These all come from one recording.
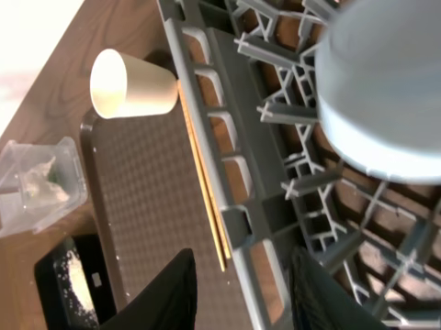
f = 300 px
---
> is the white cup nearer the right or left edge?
Left
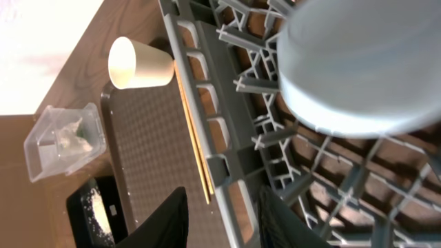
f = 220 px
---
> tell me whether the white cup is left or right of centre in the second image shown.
Left
